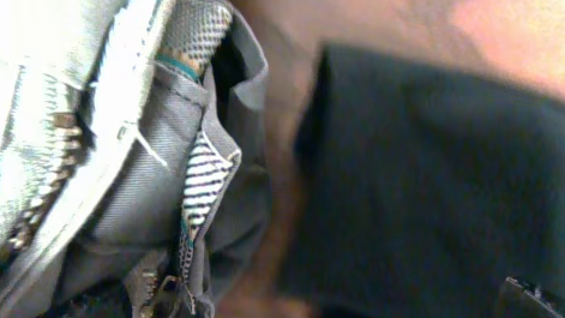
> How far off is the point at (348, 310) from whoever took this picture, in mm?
125 mm
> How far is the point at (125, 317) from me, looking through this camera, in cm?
10 cm
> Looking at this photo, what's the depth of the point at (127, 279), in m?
0.09 m
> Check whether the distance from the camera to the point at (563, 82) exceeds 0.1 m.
Yes
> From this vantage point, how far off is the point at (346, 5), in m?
0.15 m
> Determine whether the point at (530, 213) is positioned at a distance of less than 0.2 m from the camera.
Yes
